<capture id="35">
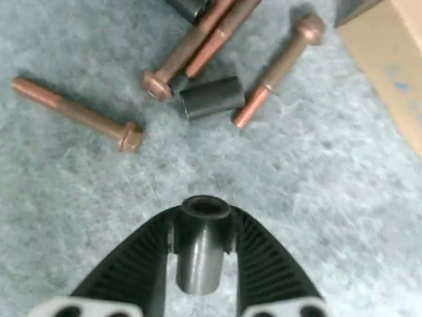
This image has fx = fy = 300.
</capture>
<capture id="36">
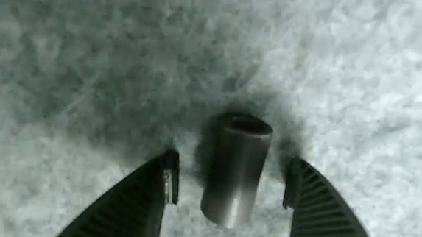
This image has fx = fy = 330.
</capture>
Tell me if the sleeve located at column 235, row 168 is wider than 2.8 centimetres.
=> no
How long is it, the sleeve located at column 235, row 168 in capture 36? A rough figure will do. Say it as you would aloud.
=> four centimetres
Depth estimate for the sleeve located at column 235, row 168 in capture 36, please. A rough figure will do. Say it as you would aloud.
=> ten centimetres
